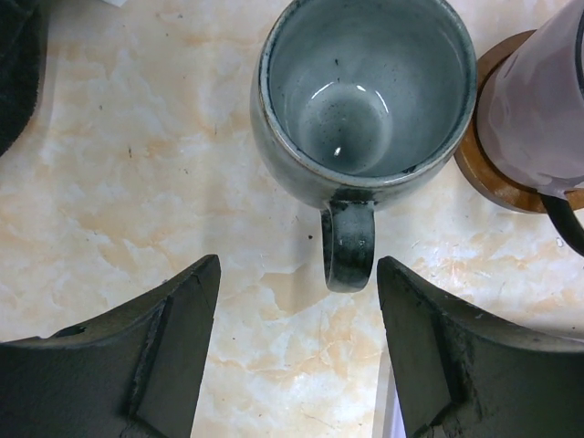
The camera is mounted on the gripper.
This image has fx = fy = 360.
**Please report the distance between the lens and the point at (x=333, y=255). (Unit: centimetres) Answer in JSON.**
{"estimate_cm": 14.0}

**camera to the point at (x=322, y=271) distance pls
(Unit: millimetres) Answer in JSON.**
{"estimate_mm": 220}

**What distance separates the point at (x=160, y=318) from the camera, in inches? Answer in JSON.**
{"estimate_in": 3.5}

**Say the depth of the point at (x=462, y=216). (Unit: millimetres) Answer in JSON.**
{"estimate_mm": 219}

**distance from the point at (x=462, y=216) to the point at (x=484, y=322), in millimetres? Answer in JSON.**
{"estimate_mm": 153}

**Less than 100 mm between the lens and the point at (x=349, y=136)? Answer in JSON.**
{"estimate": false}

